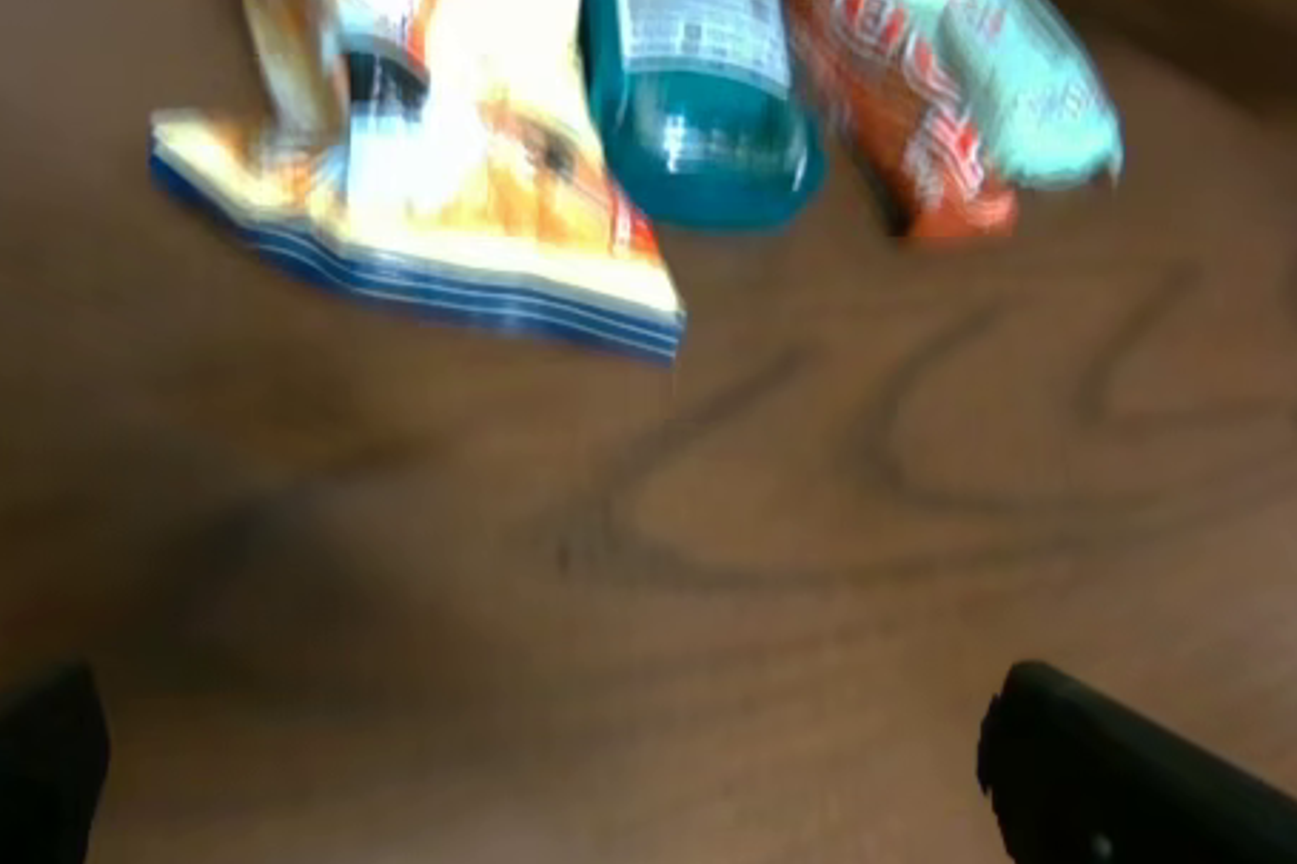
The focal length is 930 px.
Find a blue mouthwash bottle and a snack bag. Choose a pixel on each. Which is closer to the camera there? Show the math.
Blue mouthwash bottle: at (708, 132), depth ≈ 28.1 cm
Snack bag: at (885, 84), depth ≈ 33.8 cm
Compare the depths: 28.1 < 33.8
Closer: blue mouthwash bottle
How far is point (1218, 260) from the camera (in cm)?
37.2
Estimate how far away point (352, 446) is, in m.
0.240
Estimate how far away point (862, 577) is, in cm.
26.6
